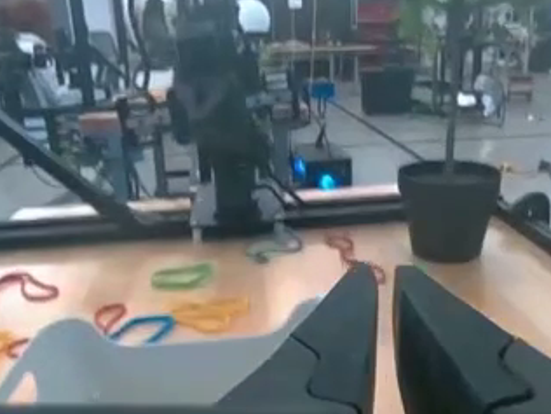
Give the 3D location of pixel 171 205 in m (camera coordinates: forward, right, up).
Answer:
(0.872, -0.154, 0.003)

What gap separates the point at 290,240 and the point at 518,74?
4.40 metres

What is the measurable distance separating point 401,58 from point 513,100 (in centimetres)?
106.2

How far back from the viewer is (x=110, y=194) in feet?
2.48

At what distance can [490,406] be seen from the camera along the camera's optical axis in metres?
0.06

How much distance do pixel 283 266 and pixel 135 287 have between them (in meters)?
0.16

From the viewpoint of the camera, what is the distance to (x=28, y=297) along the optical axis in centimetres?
61.3

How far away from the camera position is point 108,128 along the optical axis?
2.04m

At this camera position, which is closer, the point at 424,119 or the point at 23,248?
the point at 23,248

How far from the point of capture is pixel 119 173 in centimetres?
209.9

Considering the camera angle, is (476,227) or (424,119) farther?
(424,119)

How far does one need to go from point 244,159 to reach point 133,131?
17.1 centimetres

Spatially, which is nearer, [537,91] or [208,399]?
[208,399]

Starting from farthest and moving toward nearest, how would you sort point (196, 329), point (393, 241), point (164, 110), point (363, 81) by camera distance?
point (363, 81) > point (393, 241) > point (164, 110) > point (196, 329)

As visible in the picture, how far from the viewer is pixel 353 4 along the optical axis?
4115 millimetres

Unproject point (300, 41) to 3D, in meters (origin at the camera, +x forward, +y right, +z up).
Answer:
(4.130, 0.194, 1.206)

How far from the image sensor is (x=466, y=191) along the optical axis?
0.60 meters

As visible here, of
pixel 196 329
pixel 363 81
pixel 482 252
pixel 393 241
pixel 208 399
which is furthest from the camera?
pixel 363 81

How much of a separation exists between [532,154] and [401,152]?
118.6 cm

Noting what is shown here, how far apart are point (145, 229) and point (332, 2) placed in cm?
369.3

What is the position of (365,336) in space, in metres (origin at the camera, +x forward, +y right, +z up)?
(0.077, 0.012, -0.018)

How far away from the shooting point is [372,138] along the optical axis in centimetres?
406.3

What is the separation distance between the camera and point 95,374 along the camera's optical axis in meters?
0.40
